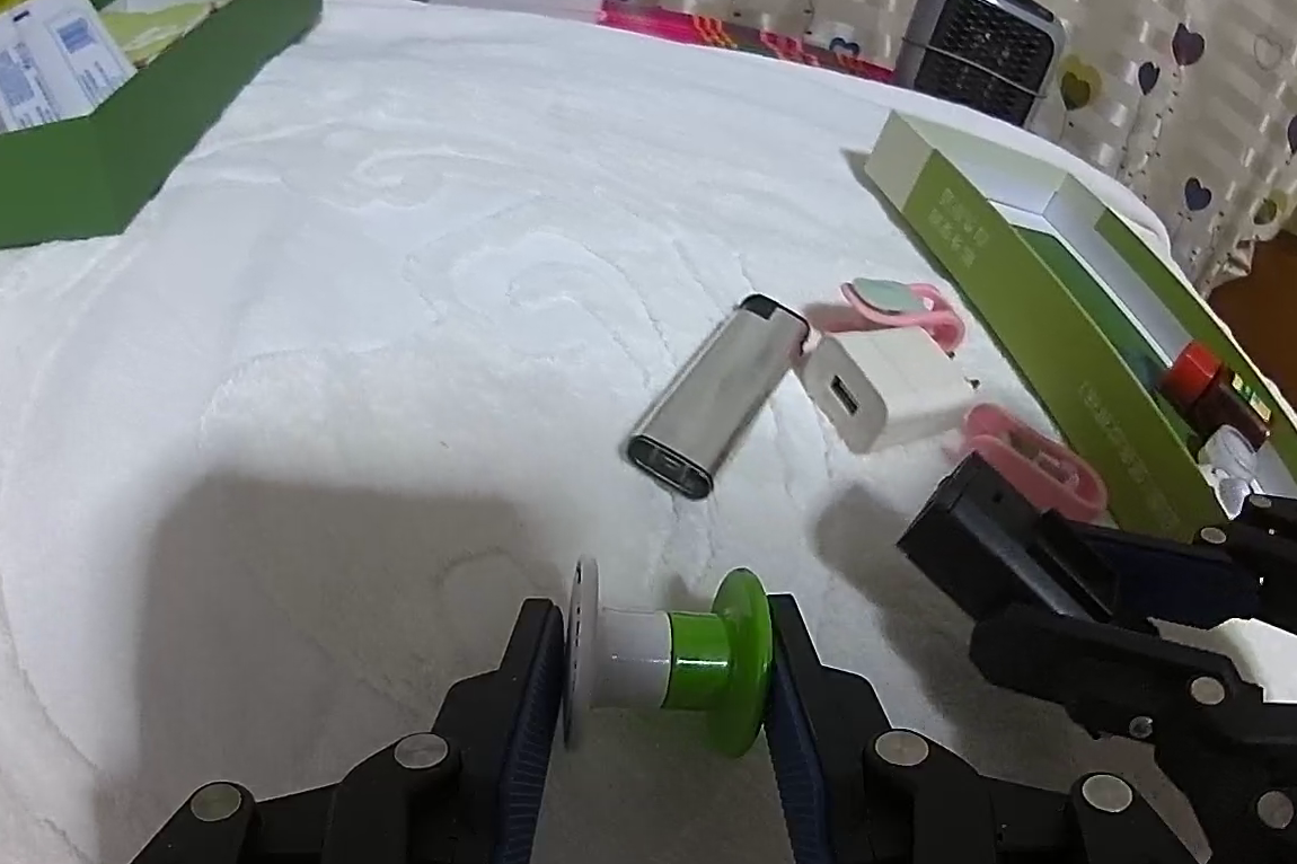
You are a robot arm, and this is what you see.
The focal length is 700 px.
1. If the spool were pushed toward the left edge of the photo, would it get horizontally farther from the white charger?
yes
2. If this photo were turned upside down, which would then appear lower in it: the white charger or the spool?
the white charger
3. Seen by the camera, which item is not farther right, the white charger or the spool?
the spool
